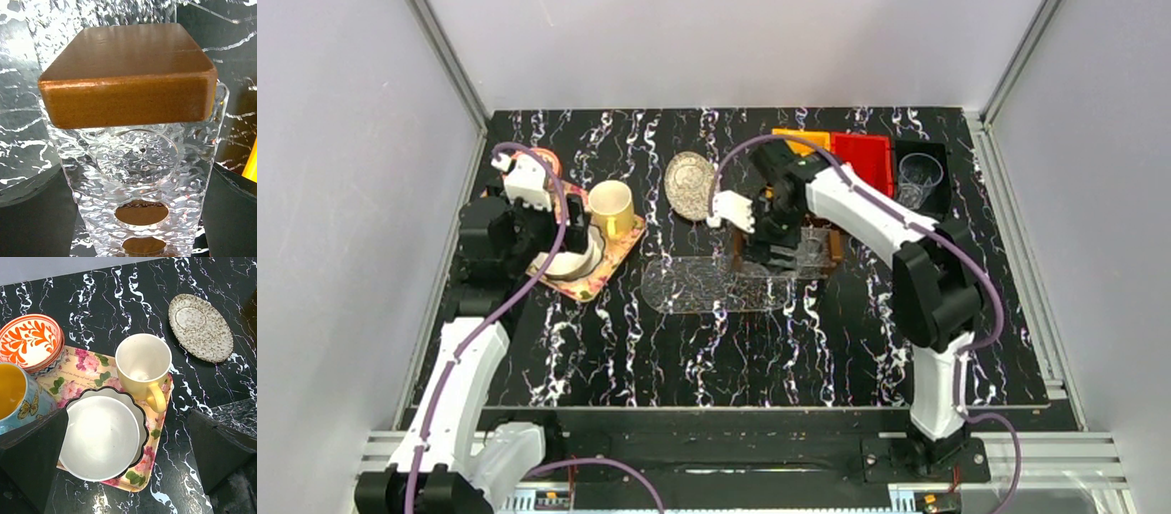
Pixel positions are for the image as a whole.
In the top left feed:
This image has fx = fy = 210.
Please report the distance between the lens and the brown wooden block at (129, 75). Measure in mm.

65 millimetres

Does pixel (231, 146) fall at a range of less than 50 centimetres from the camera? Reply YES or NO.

YES

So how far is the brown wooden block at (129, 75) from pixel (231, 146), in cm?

21.0 centimetres

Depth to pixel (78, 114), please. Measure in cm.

7.1 centimetres

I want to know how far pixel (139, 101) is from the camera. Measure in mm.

67 millimetres

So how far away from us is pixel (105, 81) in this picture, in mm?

64 millimetres

